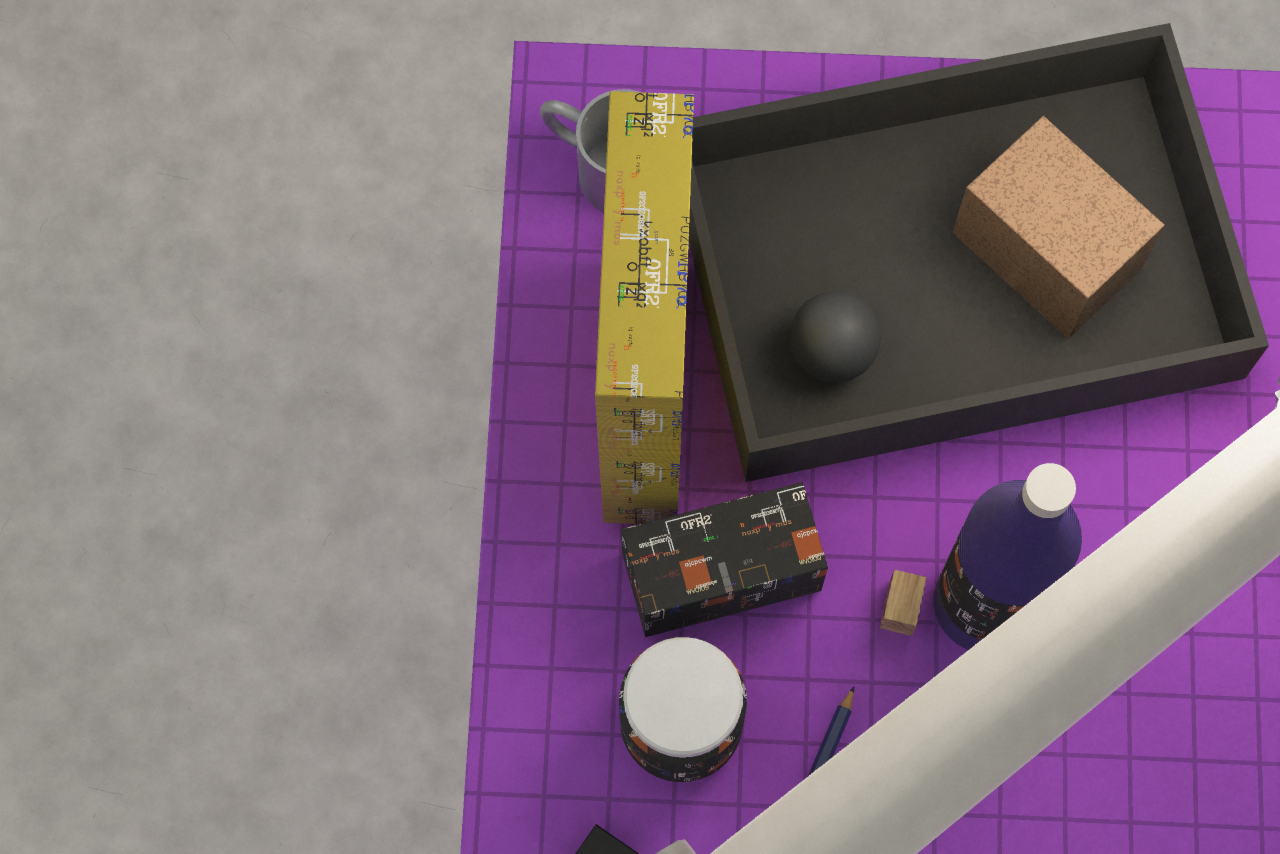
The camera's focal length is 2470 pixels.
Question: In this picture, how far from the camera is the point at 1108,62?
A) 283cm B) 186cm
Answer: B

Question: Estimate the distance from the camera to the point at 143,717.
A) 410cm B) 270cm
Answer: B

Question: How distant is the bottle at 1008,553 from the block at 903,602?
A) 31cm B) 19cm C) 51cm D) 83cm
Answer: B

